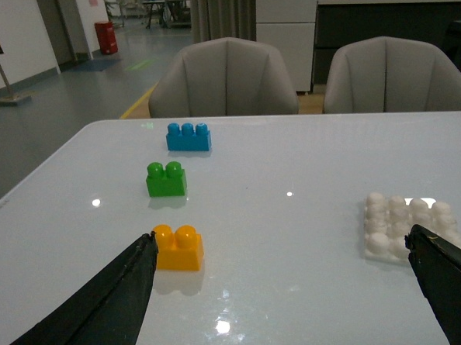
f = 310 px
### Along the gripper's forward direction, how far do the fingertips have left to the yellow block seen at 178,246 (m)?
Around 0.21 meters.

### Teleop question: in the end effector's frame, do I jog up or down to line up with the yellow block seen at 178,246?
Down.

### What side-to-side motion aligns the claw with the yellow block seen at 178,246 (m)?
Left: 0.09 meters.

